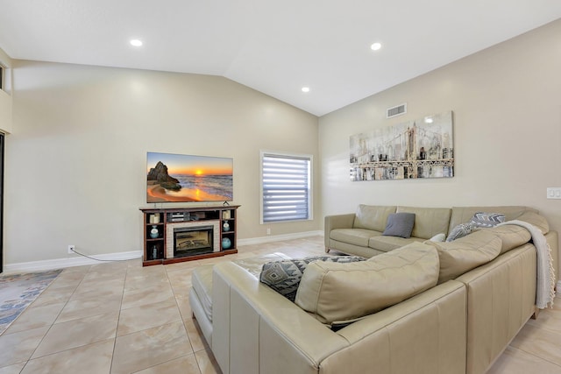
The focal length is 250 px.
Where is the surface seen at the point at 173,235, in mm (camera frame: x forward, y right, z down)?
(4031, -1744, 783)

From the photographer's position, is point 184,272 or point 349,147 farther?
point 349,147

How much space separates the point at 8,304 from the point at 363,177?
17.0 feet

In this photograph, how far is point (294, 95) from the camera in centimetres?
521

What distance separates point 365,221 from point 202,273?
3.14 meters

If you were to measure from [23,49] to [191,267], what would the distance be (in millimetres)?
3786

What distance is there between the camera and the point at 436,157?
375 cm

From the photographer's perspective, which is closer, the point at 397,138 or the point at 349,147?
the point at 397,138

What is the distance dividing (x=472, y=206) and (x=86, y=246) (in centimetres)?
571

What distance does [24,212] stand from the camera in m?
3.54

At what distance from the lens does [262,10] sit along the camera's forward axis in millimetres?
3010

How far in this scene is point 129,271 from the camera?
350 cm

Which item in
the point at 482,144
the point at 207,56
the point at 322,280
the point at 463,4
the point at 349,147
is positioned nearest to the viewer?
the point at 322,280

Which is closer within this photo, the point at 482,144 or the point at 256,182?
the point at 482,144

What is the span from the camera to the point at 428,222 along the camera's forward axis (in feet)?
11.7

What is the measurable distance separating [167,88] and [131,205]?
2.14 metres

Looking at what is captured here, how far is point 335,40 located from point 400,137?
1.91m

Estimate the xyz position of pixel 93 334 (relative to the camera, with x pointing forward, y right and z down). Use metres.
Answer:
(2.01, -1.52, 1.19)

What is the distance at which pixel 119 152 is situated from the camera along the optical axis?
4.09m

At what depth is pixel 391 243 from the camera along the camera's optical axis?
3.34 metres

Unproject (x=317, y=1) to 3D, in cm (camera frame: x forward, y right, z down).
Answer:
(279, 42, -209)

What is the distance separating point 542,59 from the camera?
283 centimetres

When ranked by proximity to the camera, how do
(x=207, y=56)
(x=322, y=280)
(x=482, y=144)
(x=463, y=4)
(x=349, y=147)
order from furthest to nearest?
(x=349, y=147), (x=207, y=56), (x=482, y=144), (x=463, y=4), (x=322, y=280)
